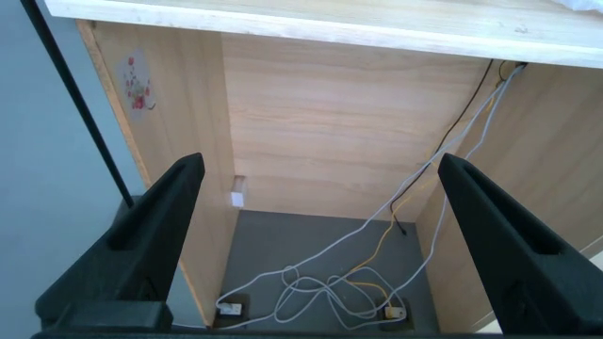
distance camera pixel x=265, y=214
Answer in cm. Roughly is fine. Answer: 134cm
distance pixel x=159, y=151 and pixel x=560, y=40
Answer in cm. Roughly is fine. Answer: 50cm
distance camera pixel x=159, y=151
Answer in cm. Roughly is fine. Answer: 49cm
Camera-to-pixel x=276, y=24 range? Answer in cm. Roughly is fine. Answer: 25cm
